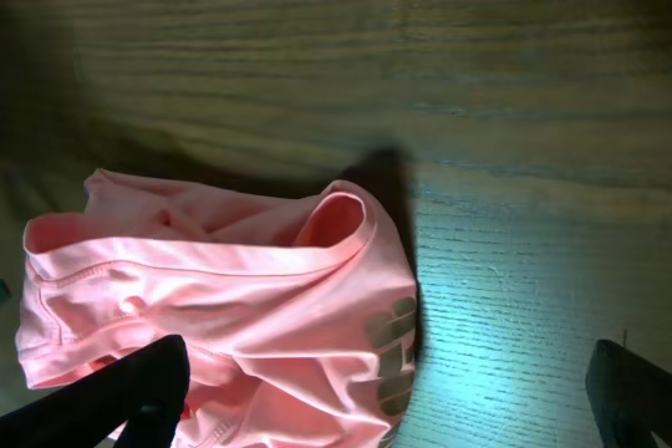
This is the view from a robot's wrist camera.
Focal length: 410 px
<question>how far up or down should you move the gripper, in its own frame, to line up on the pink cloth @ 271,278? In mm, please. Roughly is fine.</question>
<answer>down 36 millimeters</answer>
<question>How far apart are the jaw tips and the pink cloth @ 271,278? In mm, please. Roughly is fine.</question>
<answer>around 118 millimeters</answer>
